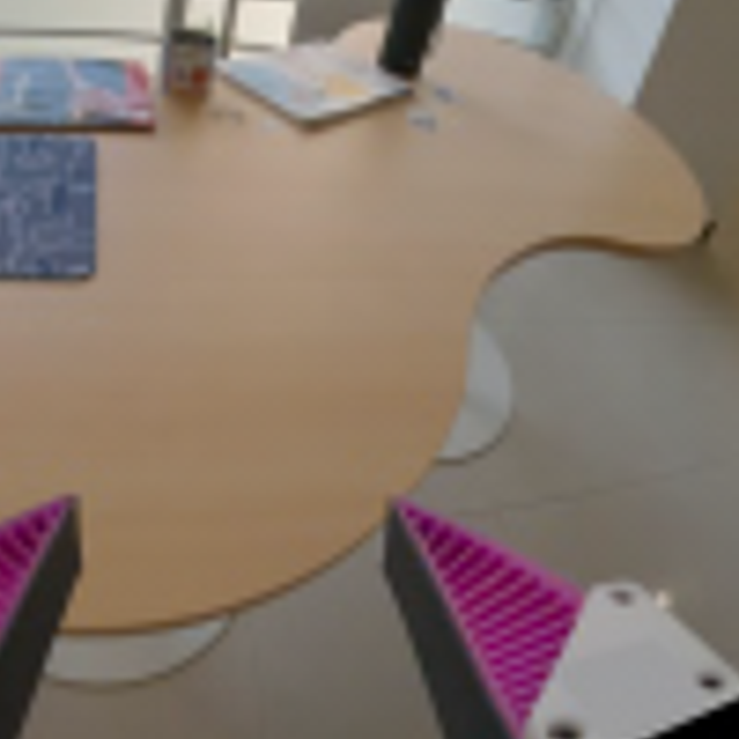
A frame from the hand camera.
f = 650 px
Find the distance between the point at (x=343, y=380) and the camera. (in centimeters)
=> 55.9 centimeters
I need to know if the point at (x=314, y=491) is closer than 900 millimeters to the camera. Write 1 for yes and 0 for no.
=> 1
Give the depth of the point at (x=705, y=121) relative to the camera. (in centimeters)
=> 219.1 centimeters
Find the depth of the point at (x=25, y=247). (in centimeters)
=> 53.3 centimeters
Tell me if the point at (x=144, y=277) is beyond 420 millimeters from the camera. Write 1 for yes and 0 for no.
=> 1
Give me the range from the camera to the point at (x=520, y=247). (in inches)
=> 31.1 inches
